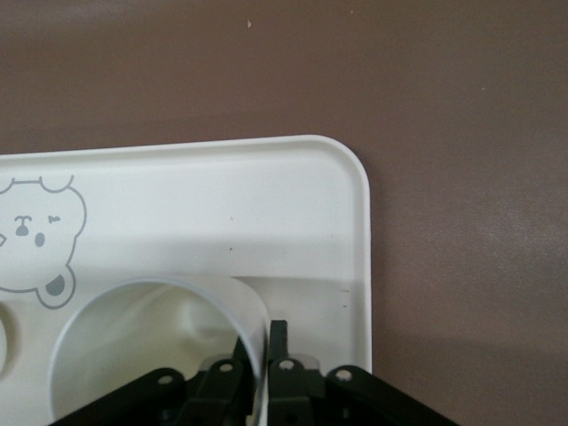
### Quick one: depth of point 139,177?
Looks like 22.2 centimeters.

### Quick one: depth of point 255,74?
Looks like 21.5 centimeters.

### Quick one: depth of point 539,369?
Looks like 16.7 centimeters.

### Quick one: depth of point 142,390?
Looks like 10.4 centimeters.

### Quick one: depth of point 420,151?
Looks like 19.0 centimeters.

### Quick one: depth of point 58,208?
Looks like 23.2 centimeters.

